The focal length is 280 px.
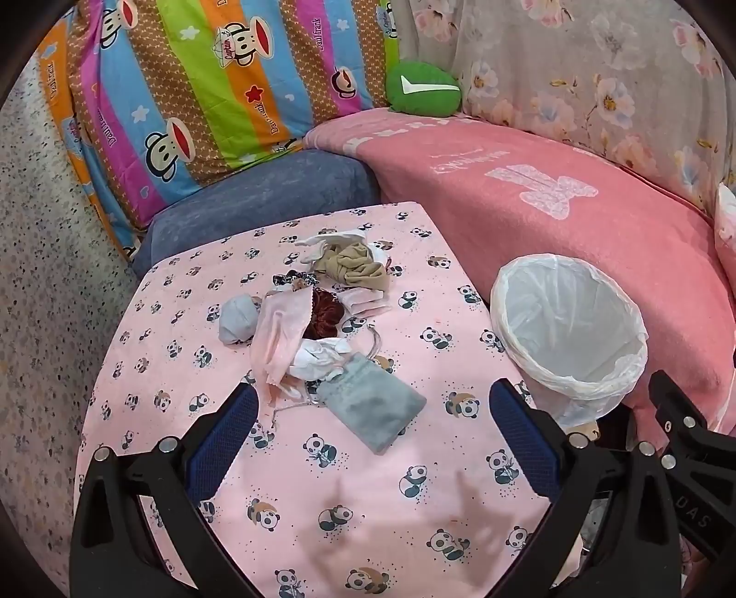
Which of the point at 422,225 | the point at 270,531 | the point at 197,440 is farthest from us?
the point at 422,225

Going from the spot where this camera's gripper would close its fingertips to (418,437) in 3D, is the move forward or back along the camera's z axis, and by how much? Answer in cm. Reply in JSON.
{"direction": "forward", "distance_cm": 11.5}

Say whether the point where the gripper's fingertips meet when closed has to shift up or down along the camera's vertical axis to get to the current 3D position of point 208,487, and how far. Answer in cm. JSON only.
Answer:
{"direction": "down", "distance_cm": 2.5}

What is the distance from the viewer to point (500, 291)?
0.34 meters

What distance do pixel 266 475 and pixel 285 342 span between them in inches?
5.58

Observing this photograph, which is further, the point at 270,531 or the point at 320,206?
the point at 320,206

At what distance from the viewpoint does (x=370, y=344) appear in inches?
12.87

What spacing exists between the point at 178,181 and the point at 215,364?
0.81 meters

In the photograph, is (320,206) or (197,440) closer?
(197,440)

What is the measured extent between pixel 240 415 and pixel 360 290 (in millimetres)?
267

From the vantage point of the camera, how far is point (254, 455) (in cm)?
24.1

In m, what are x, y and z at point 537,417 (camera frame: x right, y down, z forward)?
(0.056, 0.040, 0.080)

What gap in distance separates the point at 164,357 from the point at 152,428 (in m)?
0.12

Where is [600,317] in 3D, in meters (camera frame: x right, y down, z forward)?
(0.375, 0.026, 0.360)

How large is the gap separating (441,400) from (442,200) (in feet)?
1.51

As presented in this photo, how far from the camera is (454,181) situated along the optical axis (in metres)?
0.54

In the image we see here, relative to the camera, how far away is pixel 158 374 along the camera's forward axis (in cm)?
31.7

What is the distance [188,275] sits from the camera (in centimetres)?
47.8

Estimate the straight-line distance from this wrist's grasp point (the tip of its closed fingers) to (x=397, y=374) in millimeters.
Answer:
173

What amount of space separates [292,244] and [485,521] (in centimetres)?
49.4

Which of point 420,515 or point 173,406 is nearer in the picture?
point 420,515

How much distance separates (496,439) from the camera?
0.23 meters

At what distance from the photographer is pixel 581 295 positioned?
0.39 metres

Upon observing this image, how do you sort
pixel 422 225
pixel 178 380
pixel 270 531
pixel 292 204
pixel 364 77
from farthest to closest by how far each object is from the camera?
pixel 364 77 > pixel 292 204 > pixel 422 225 > pixel 178 380 > pixel 270 531

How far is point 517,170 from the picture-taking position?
55.8 centimetres

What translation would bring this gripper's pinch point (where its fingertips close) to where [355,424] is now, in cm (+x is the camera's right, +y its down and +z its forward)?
(-1.7, 8.2, 12.0)

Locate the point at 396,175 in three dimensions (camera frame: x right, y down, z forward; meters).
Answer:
(0.058, -0.330, 0.690)
